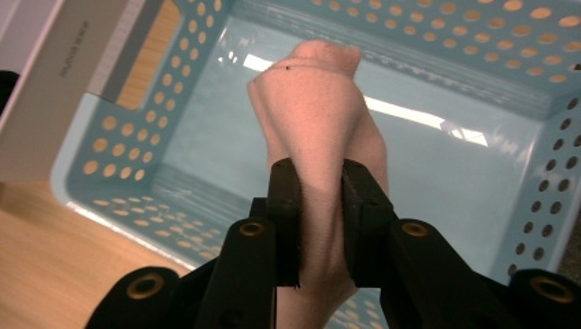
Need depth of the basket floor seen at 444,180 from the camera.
225 millimeters
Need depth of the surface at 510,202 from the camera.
218 millimeters
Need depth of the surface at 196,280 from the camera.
66 millimeters
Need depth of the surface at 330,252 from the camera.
90 millimeters
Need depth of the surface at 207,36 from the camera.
245 millimeters
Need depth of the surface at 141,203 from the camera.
211 millimeters
